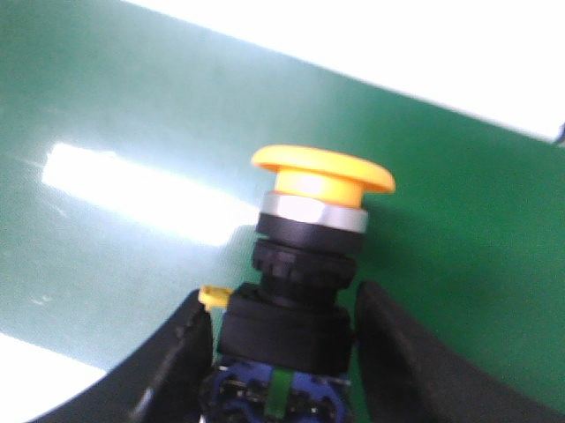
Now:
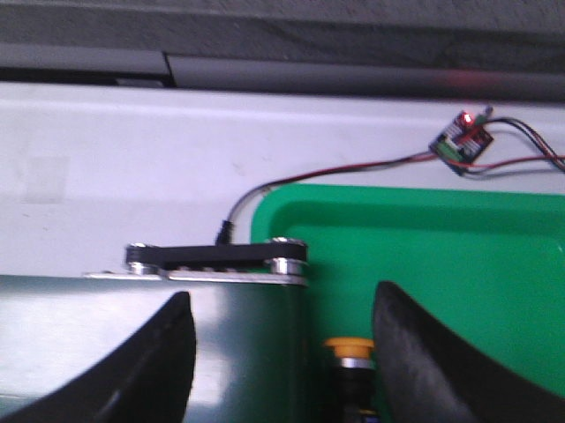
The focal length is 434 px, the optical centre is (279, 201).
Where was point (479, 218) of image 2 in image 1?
out of view
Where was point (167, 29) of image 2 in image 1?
out of view
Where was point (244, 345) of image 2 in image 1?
out of view
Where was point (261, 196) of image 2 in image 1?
out of view
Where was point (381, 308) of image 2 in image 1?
on the gripper
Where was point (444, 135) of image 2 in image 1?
out of view
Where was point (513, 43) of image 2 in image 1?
out of view
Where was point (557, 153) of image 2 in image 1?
out of view
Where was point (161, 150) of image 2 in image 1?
out of view
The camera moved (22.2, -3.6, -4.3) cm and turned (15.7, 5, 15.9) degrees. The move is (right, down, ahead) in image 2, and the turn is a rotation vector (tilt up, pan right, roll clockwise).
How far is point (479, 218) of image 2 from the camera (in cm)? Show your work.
Match in image 1: out of view, so can't triangulate
Depth ≈ 31.7 cm
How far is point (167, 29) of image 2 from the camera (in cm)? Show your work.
Match in image 1: out of view, so can't triangulate
Depth ≈ 30.2 cm
